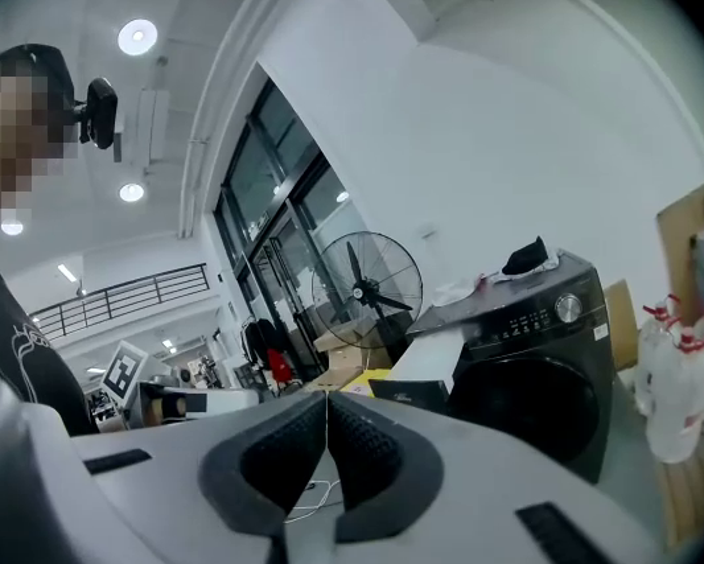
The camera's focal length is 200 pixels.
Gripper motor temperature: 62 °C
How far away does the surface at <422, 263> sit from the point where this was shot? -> The surface at <422, 263> sits 1.37 m from the camera.
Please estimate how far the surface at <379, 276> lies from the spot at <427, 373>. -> The segment joining the surface at <379, 276> and the spot at <427, 373> has a length of 0.91 m.
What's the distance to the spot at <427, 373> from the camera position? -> Along the camera's viewing axis, the spot at <427, 373> is 0.46 m out.
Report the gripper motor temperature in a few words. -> 62 °C
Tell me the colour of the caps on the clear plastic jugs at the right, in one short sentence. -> The caps on the jugs are red.
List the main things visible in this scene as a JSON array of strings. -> ["washing machine", "fan", "plastic jugs", "cardboard boxes", "person", "ceiling lights", "railing", "windows", "hanging clothes", "black-and-white square marker", "gripper fingers"]
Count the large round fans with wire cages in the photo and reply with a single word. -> One
